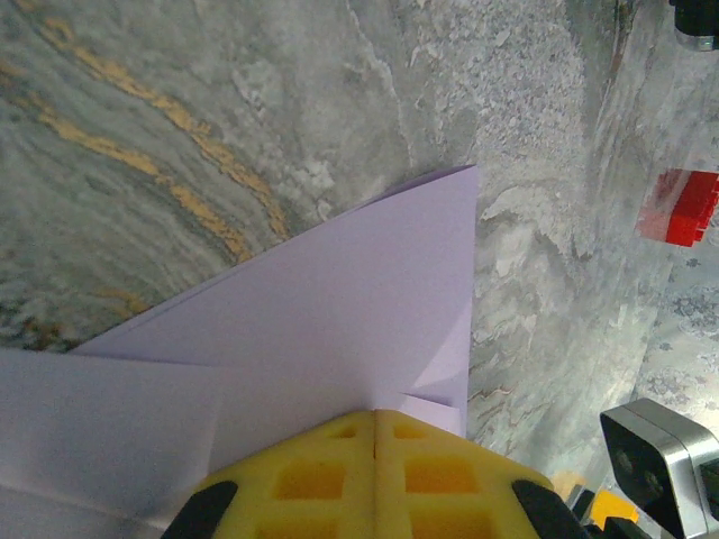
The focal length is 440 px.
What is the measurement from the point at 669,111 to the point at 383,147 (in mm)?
247

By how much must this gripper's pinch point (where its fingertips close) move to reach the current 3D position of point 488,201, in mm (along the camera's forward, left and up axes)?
(16, -29, 52)

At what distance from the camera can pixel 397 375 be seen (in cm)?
9.7

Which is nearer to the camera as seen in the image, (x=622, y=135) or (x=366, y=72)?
(x=366, y=72)

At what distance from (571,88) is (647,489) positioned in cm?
16.5

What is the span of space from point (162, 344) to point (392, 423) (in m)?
0.046

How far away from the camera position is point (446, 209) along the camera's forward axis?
0.095 meters

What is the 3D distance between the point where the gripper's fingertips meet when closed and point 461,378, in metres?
0.040

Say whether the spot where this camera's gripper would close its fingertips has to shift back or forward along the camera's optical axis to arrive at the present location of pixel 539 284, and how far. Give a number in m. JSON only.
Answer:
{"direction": "forward", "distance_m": 0.064}

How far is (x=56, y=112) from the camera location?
1.58 inches

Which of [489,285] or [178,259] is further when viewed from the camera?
[489,285]

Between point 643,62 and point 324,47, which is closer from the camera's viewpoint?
point 324,47

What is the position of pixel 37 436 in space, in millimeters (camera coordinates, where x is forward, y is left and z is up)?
(48, 36, -18)

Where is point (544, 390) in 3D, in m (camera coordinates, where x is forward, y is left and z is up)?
(0.204, -0.083, -0.056)

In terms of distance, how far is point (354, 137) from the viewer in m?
0.069

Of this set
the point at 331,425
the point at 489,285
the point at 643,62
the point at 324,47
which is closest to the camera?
the point at 324,47

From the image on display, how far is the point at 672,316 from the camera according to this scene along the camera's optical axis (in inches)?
22.12

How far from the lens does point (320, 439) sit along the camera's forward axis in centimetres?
7.7

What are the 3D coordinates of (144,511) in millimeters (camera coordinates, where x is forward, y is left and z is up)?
(61, 31, -34)

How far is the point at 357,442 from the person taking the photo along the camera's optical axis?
0.246ft

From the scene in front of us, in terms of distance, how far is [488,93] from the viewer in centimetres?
9.5

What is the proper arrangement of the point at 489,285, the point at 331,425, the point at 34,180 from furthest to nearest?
the point at 489,285, the point at 331,425, the point at 34,180

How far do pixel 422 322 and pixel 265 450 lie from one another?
4.4cm

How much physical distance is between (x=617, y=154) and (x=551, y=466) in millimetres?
191

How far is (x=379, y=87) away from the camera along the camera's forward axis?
0.230 ft

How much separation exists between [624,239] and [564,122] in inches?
5.73

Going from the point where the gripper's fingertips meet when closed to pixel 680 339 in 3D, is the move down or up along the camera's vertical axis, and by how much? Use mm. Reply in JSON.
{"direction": "down", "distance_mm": 54}
